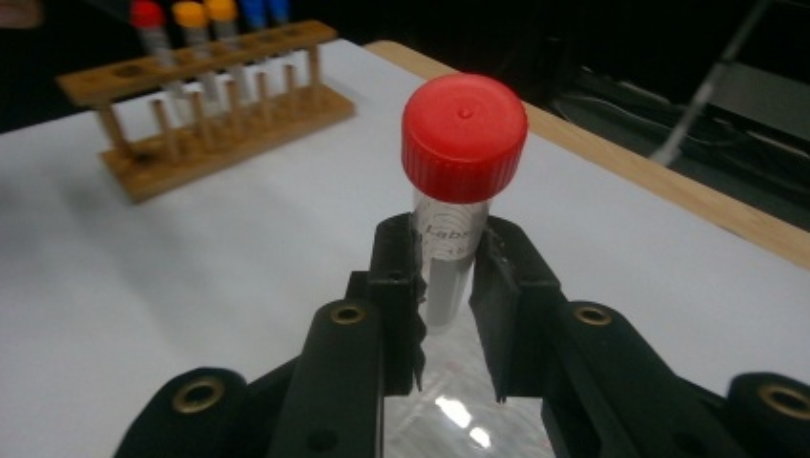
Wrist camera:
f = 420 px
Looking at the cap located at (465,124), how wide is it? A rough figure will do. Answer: 19 mm.
